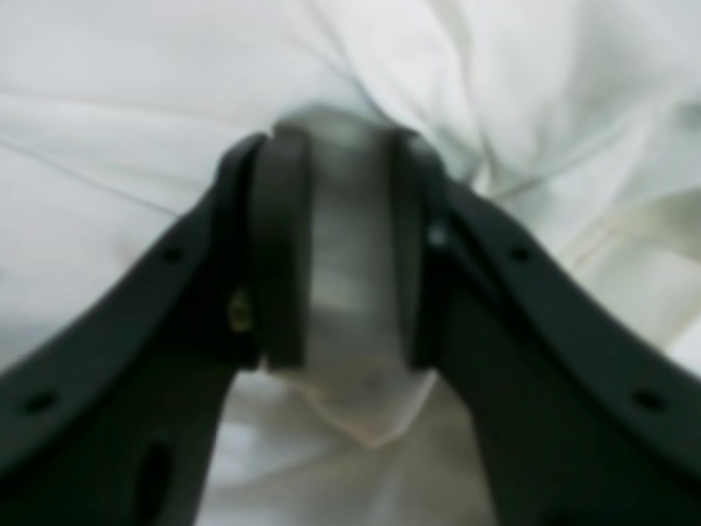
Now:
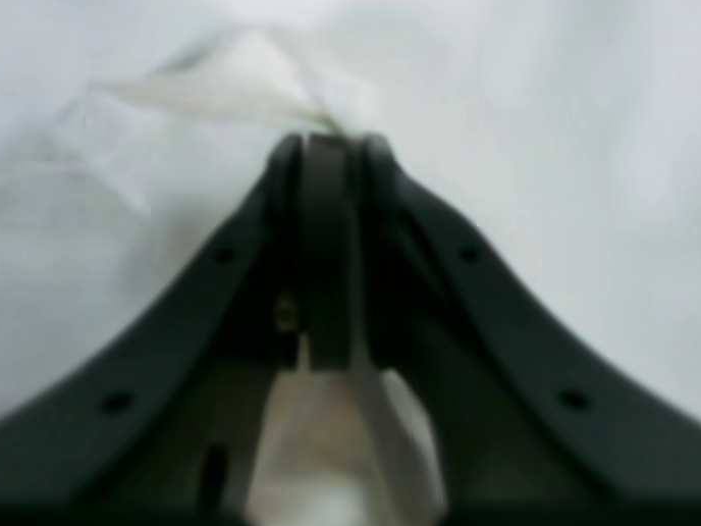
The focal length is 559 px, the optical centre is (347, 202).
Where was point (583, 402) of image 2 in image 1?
on the gripper
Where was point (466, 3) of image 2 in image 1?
out of view
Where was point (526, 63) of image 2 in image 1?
out of view
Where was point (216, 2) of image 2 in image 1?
out of view
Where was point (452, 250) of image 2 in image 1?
on the gripper
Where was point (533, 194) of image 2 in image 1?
out of view
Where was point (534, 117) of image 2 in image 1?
out of view
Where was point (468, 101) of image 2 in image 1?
out of view
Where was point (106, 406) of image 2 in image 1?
on the gripper
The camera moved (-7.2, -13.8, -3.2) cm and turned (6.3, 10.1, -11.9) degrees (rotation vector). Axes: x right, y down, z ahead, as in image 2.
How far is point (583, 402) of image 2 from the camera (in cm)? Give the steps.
In image 1: it moves with the camera, so can't triangulate
Depth by eye ≈ 5.9 cm
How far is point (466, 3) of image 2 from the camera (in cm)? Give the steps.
In image 1: out of view, so can't triangulate
Depth by eye ≈ 17.6 cm
